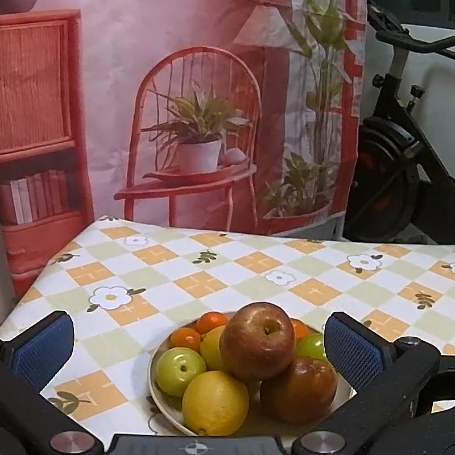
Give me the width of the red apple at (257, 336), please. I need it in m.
0.061

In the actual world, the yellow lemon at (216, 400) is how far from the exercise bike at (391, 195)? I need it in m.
1.407

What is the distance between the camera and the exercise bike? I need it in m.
1.502

